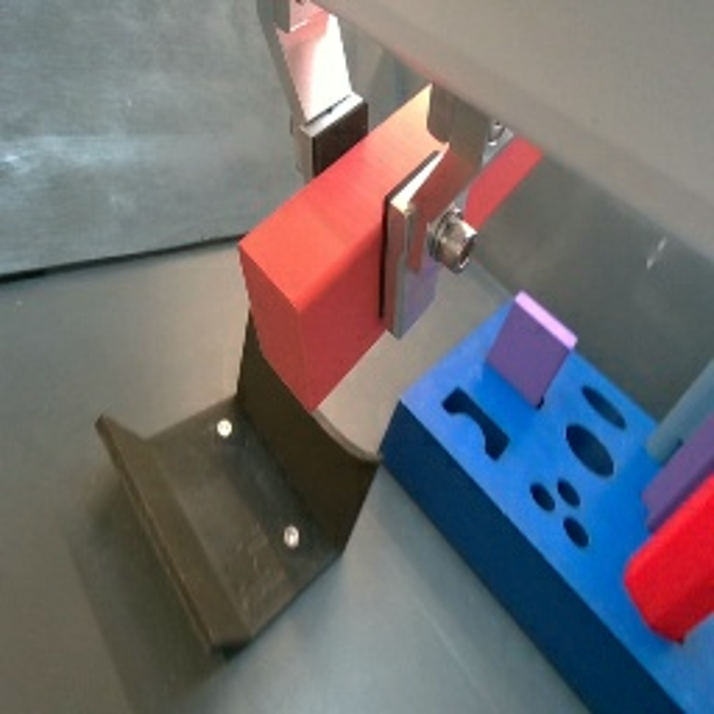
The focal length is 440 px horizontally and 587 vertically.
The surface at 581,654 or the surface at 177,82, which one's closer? surface at 581,654
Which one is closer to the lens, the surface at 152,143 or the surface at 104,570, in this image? surface at 104,570
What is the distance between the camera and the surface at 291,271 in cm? 12.0
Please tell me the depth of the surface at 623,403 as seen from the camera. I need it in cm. 42.2
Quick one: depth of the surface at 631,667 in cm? 25.3
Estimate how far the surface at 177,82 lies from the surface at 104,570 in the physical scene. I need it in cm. 34.9
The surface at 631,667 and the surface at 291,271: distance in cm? 27.3
